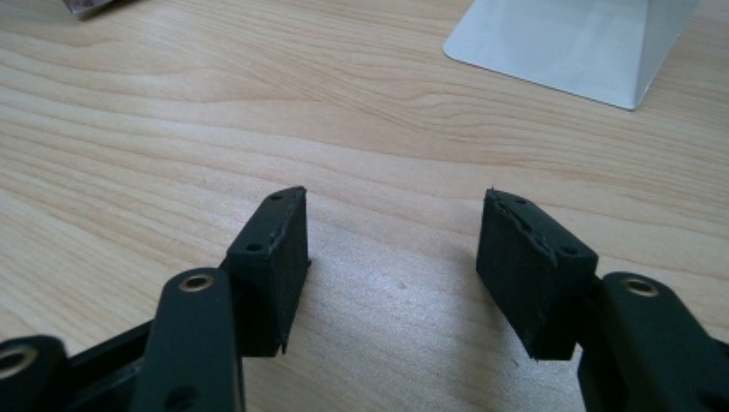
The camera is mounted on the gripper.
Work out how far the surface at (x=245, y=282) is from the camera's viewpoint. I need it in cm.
around 6.8 centimetres
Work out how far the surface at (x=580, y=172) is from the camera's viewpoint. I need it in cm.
around 13.0 centimetres
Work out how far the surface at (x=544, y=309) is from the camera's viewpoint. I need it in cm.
around 6.8 centimetres
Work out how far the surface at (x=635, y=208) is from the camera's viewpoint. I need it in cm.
around 12.1 centimetres
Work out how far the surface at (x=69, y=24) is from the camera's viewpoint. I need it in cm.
around 18.2 centimetres
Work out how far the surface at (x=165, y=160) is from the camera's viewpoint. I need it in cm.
around 13.0 centimetres
